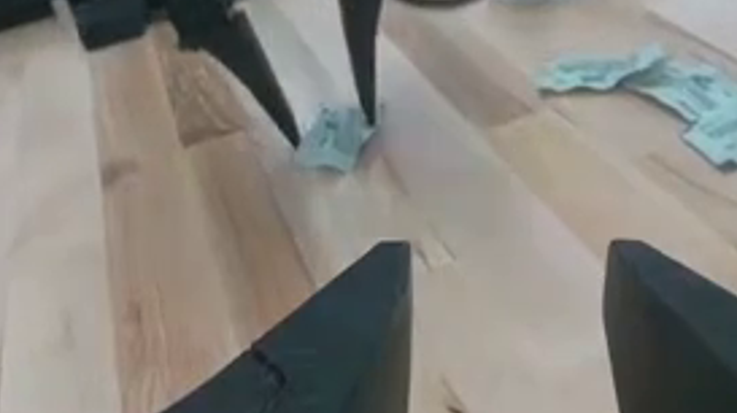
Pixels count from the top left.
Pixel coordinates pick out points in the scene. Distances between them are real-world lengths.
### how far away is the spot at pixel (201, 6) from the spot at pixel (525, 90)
The distance is about 16.2 cm.

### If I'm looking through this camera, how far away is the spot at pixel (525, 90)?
I'd estimate 43.3 cm.

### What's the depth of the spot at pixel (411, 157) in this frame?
That's 40.8 cm.

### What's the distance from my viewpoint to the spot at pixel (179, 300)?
Estimated at 36.1 cm.

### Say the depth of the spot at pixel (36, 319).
Somewhere near 37.4 cm.

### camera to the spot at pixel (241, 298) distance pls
It's about 35.3 cm away.

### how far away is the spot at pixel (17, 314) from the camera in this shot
I'd say 38.1 cm.

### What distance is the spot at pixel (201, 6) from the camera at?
38.6 cm, roughly.

